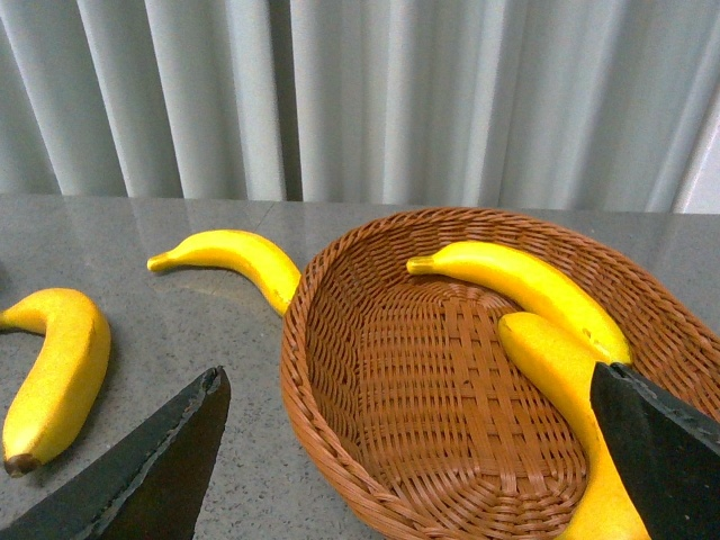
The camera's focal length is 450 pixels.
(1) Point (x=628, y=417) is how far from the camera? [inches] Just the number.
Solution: 3.4
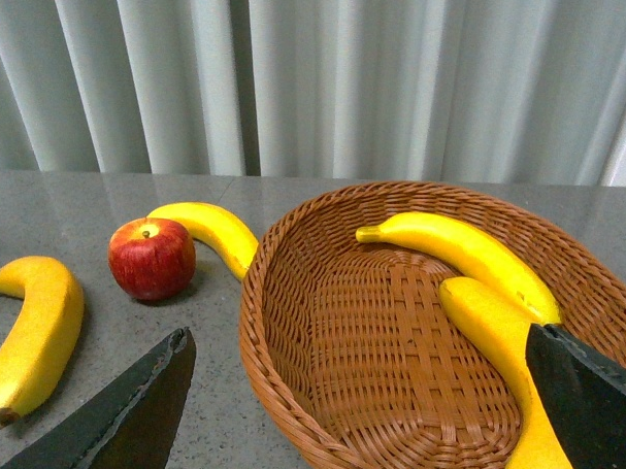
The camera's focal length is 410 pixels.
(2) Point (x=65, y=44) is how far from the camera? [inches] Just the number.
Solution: 23.1
